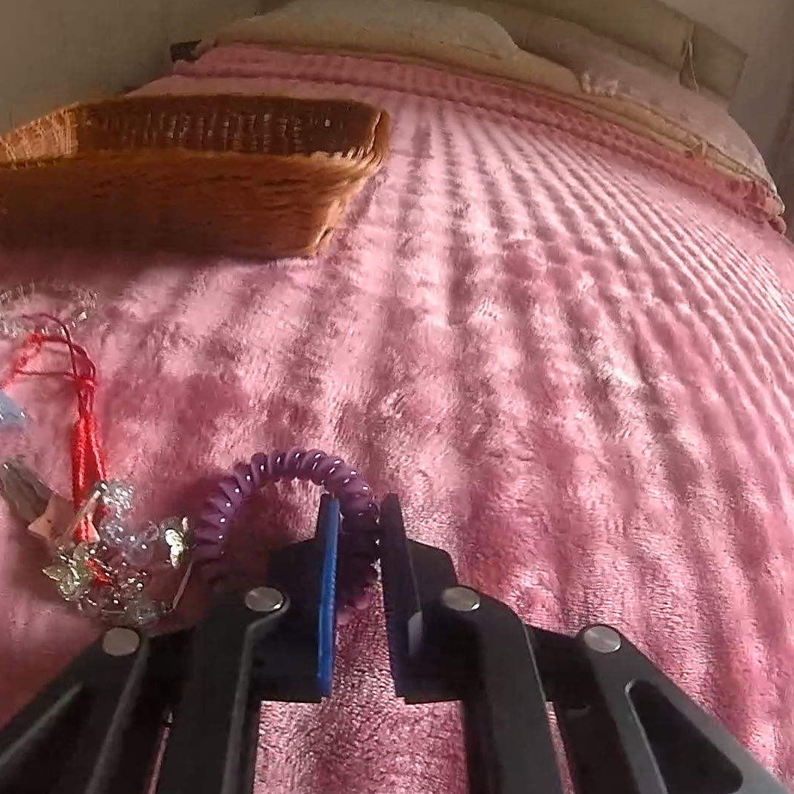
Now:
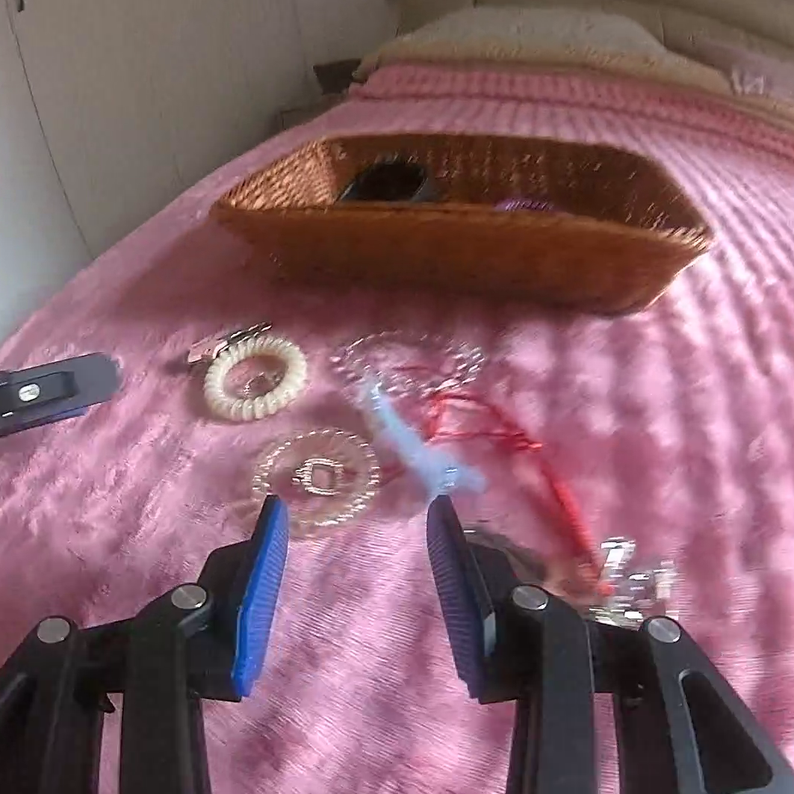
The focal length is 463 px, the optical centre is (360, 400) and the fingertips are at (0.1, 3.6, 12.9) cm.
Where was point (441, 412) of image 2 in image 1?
[36, 354]
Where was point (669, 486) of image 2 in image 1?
[236, 435]
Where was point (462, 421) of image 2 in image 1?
[48, 362]
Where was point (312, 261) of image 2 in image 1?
[3, 220]
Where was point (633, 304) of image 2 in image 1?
[288, 246]
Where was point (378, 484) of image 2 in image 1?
out of view
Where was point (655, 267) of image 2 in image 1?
[292, 197]
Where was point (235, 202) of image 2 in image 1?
out of view
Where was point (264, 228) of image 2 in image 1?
out of view
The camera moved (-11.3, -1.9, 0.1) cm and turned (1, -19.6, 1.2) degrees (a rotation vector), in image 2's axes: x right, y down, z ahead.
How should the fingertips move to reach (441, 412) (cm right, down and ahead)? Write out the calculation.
Match in image 1: (36, 354)
Lens distortion: too large to triangulate
Estimated depth ~ 19.7 cm
Right of the camera = (x - centre x) * depth / focal length = (441 - 360) * 19.7 / 463 = 3.4 cm
Down from the camera = (y - centre y) * depth / focal length = (412 - 400) * 19.7 / 463 = 0.5 cm
Offset = (right, down, depth) - fingertips = (3.4, 0.5, 19.7) - (0.1, 3.6, 12.9) = (3.3, -3.1, 6.8) cm
Between the fingers? no
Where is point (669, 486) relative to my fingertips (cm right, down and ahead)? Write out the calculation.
Match in image 1: (236, 435)
Lens distortion: too large to triangulate
Estimated depth ~ 15.2 cm
Right of the camera ~ 12.3 cm
Down from the camera ~ 3.4 cm
Offset = (right, down, depth) - fingertips = (12.3, 3.4, 15.2) - (0.1, 3.6, 12.9) = (12.2, -0.2, 2.3) cm
Between the fingers? no
